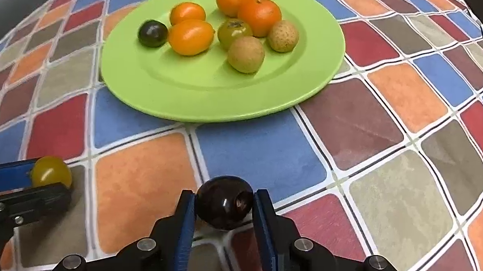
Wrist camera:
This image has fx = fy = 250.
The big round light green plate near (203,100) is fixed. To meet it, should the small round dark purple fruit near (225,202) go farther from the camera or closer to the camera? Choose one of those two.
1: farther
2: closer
1
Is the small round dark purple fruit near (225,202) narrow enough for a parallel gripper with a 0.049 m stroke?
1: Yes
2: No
1
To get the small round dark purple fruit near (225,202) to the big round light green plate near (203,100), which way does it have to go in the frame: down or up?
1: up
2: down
1
